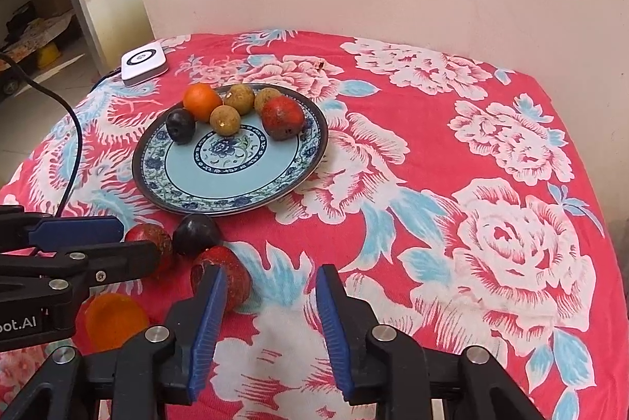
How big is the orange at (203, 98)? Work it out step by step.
Actual size ≈ 2.6 cm
Edge pixels: (190, 112), (213, 89)
Size in the image = √((213 - 190)² + (112 - 89)²) = 33 px
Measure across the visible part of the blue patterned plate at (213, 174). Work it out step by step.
Actual size ≈ 14.5 cm
Edge pixels: (134, 178), (327, 126)
Size in the image = √((327 - 134)² + (178 - 126)²) = 200 px
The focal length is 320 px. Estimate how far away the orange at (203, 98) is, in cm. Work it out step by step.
Distance from the camera = focal length · actual size / size in the image = 320 · 2.6 / 33 = 25.2 cm
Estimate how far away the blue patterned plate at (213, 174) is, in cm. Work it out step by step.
Distance from the camera = focal length · actual size / size in the image = 320 · 14.5 / 200 = 23.2 cm
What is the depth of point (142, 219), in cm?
20.6
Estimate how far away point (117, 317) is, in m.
0.14
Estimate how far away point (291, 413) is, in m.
0.12
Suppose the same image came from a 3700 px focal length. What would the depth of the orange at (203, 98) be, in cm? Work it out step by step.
Distance from the camera = focal length · actual size / size in the image = 3700 · 2.6 / 33 = 291.5 cm
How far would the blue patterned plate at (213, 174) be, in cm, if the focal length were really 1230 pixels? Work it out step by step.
Distance from the camera = focal length · actual size / size in the image = 1230 · 14.5 / 200 = 89.2 cm
